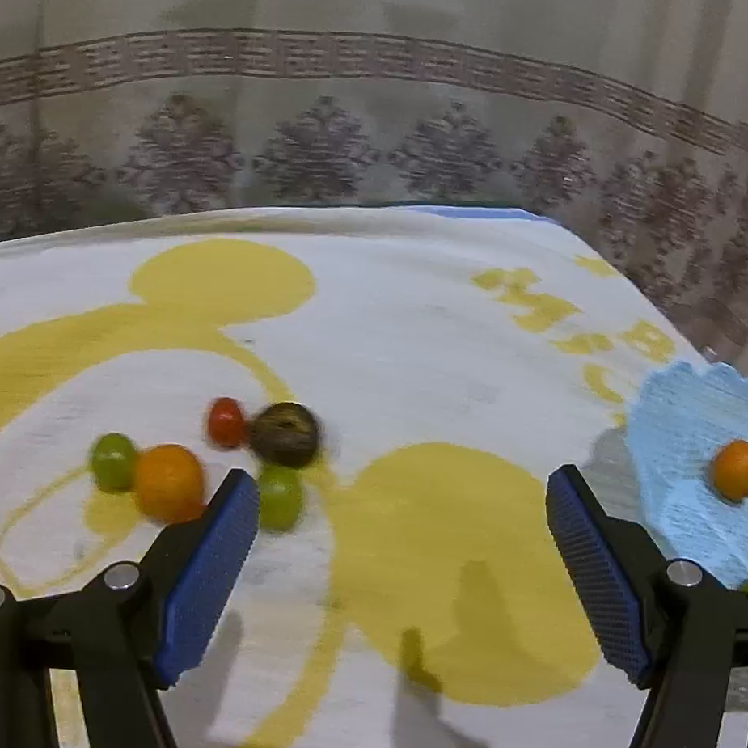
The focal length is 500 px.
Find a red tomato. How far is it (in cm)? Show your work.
Position in the image: (226, 422)
Endpoints: (226, 397), (226, 449)
Span in pixels = 449 − 397 = 52 px
Real span ≈ 2.9 cm
Depth = focal length × real span / span in pixels = 500 × 2.9 / 52 = 27.9 cm
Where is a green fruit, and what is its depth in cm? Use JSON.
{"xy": [113, 458], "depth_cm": 22.0}
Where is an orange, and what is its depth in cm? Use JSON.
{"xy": [166, 473], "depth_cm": 21.3}
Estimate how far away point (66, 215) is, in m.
0.432
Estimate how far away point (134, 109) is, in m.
0.399
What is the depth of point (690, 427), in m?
0.288
